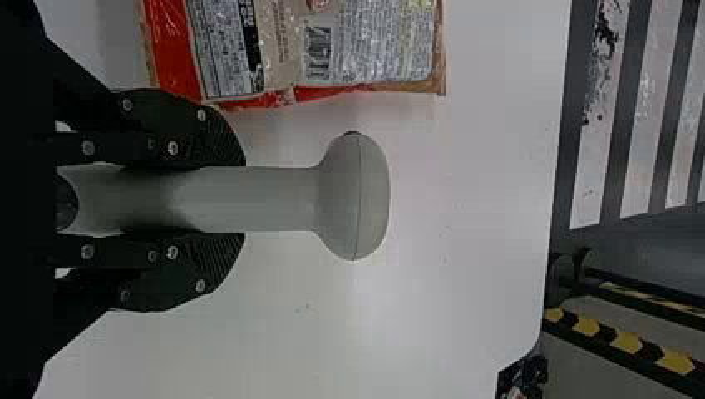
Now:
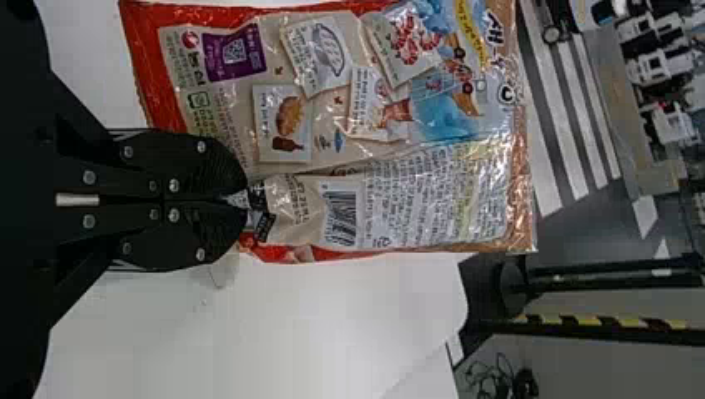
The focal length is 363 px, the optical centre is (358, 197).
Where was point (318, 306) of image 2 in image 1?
[404, 319]
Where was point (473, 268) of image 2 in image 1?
hidden
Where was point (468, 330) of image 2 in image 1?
hidden
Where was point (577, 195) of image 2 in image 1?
[669, 205]
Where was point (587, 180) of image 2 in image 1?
[689, 190]
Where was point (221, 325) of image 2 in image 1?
[317, 326]
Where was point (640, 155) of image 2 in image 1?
out of view
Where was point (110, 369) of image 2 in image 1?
[217, 354]
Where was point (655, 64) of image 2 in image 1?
out of view
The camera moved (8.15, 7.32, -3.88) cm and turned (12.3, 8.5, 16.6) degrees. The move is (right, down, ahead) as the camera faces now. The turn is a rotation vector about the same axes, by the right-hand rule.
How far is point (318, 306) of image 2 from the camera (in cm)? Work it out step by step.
Same point in image 1: (404, 319)
Lens distortion: small
With the camera's turn undone = (404, 319) rotated by (-12.3, -8.5, -16.6) degrees = (400, 398)
Disparity in y = 398 - 306 = 92 px
Pixels from centre = 398 - 197 = 201 px
Depth = (focal length * move down - pixels from centre * move ahead) / disparity = (363 * 7.32 - 201 * (-3.88)) / 92 = (2657.16 - (-779.88)) / 92 = 3437.04 / 92 = 37.4 cm
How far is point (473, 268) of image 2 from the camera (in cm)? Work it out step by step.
Same point in image 1: hidden, so can't triangulate
Depth: about 198.8 cm
